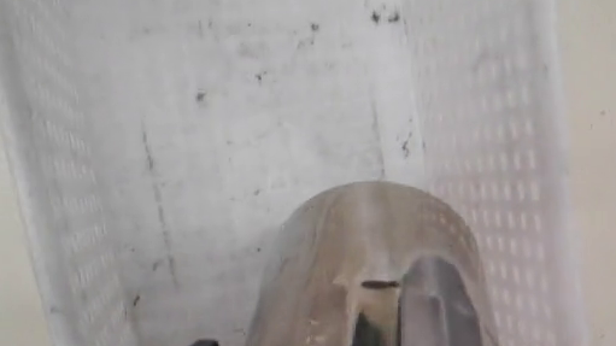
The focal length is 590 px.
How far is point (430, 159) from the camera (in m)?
0.26
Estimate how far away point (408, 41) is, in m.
0.26
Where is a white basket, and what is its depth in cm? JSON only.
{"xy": [107, 169], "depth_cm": 22.4}
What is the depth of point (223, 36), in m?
0.23
